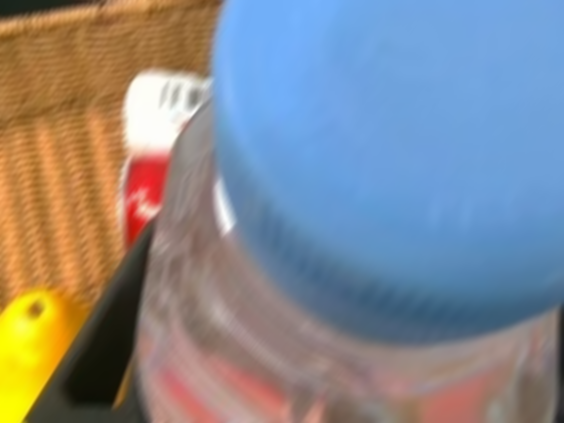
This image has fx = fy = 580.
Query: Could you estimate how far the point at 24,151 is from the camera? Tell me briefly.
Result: Roughly 35.9 centimetres from the viewpoint.
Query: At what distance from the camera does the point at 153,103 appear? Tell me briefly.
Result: Maybe 31.7 centimetres.
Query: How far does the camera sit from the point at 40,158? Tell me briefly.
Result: 35.8 centimetres, roughly.
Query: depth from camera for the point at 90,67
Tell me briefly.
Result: 36.1 centimetres from the camera.
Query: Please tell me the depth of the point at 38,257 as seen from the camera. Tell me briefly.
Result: That's 32.4 centimetres.
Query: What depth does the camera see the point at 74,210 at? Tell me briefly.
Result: The point at 74,210 sits about 33.9 centimetres away.
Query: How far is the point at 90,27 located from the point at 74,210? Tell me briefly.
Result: Around 10.5 centimetres, point to point.
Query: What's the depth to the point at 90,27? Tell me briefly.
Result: About 34.0 centimetres.
